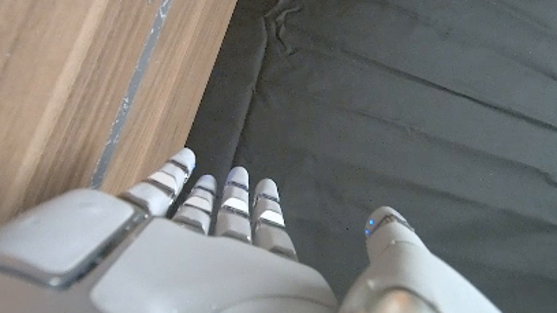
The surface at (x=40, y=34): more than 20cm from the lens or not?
No.
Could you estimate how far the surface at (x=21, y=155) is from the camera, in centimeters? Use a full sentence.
The z-distance from the camera to the surface at (x=21, y=155) is 14.0cm.
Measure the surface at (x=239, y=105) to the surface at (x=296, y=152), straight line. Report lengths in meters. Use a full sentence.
Between the surface at (x=239, y=105) and the surface at (x=296, y=152), the distance is 0.121m.
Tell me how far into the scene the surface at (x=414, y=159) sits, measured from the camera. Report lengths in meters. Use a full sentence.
Relative to the camera, the surface at (x=414, y=159) sits at a depth of 0.551m.
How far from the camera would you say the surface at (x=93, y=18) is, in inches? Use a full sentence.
In this image, the depth of the surface at (x=93, y=18) is roughly 6.5in.
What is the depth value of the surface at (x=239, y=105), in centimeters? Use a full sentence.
The estimated depth of the surface at (x=239, y=105) from the camera is 51.3cm.
